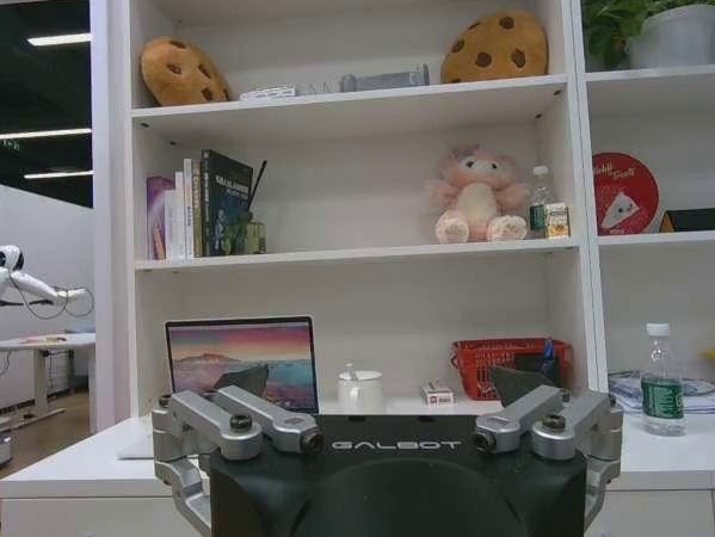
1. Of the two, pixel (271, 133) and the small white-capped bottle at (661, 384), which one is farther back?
pixel (271, 133)
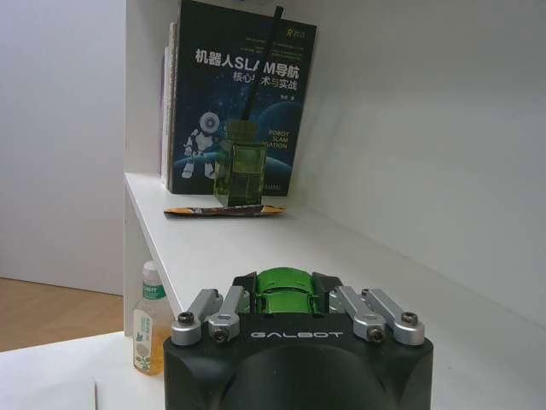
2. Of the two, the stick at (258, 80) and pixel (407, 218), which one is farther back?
stick at (258, 80)
